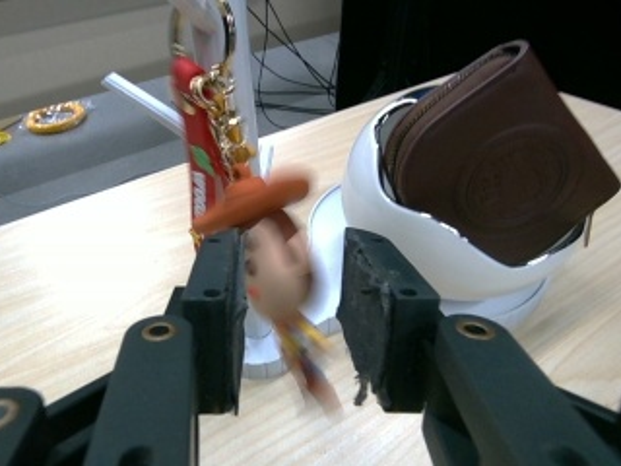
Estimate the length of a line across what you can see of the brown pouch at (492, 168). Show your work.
True span ~ 8.1 cm
Opposite edges: (426, 213), (571, 115)
Apparent span = sqrt((571 - 426)**2 + (213 - 115)**2) = 175 px
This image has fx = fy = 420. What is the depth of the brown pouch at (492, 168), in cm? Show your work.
Distance from the camera = focal length * true span / apparent span = 420 * 8.1 / 175 = 19.4 cm
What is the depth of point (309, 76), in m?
1.973
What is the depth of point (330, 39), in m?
2.018
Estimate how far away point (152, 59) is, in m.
1.472
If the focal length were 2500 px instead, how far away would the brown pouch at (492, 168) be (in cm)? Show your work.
Distance from the camera = focal length * true span / apparent span = 2500 * 8.1 / 175 = 115.7 cm
